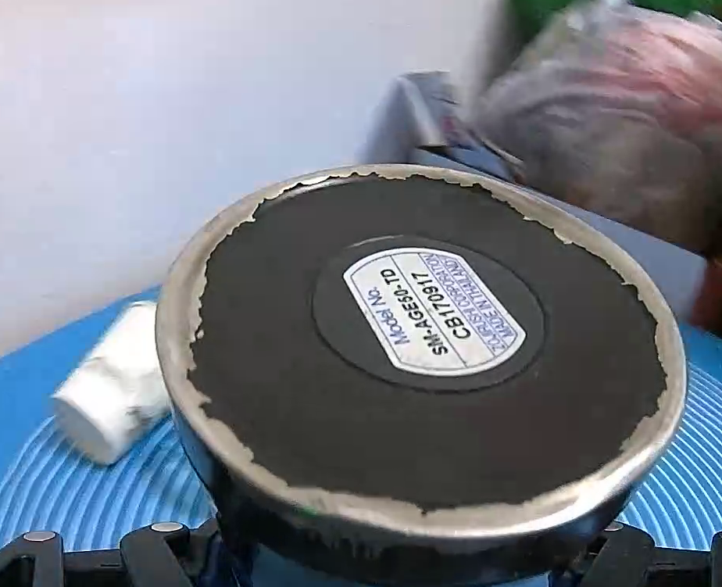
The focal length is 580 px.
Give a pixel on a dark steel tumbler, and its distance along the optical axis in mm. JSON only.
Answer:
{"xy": [423, 365], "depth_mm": 76}

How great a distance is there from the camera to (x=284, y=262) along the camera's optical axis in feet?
0.297

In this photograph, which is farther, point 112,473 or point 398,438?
point 112,473

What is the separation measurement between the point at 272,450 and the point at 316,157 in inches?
22.42

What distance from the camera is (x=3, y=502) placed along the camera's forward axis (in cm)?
26.0

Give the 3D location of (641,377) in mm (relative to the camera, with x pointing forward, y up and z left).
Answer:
(74, -11, -39)

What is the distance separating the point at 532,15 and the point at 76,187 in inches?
24.23

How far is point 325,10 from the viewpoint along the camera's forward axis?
533 millimetres

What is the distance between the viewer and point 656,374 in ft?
0.245

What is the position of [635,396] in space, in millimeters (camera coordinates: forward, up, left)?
(72, -13, -37)

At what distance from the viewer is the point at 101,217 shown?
0.445 m

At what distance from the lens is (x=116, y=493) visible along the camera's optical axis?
277mm

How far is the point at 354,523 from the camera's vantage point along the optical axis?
0.059 meters

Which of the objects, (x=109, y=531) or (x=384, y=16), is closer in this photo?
(x=109, y=531)

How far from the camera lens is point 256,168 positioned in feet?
1.816

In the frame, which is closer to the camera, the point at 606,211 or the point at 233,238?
the point at 233,238

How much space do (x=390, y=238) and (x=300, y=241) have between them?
1.5 centimetres

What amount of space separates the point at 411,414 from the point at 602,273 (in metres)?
0.043
